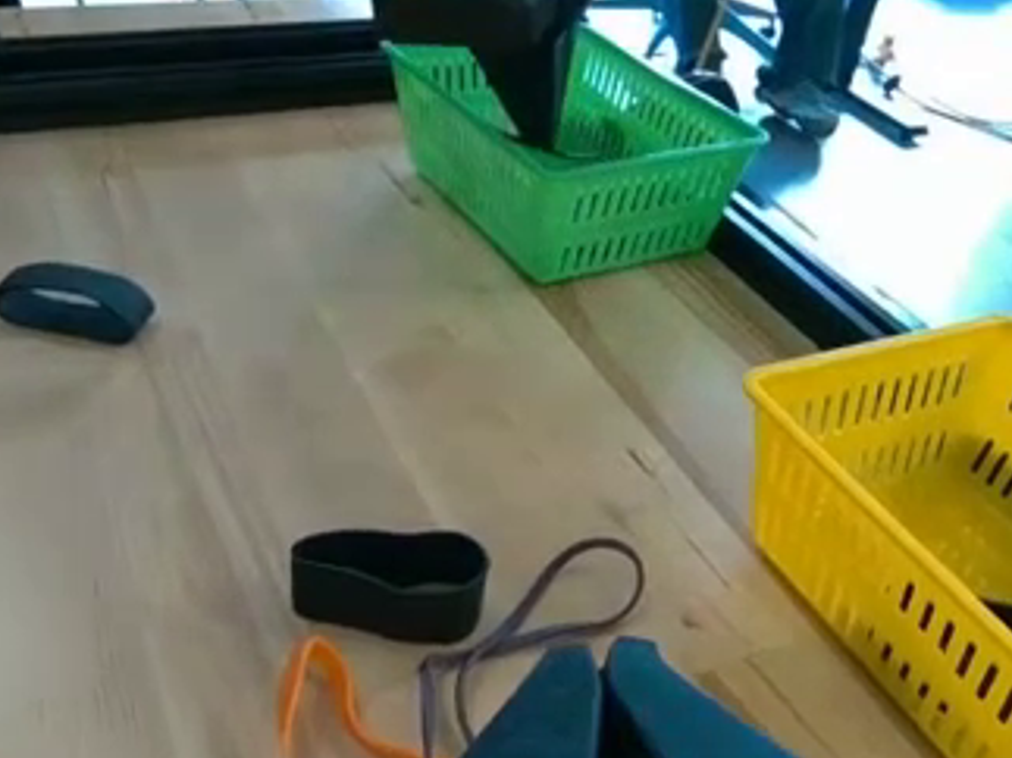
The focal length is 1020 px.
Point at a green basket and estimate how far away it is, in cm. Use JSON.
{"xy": [599, 208], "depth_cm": 40.3}
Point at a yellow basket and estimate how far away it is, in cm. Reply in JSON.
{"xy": [954, 449], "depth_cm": 34.6}
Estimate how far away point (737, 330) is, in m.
0.41
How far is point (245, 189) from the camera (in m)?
0.47
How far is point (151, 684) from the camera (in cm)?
26.1
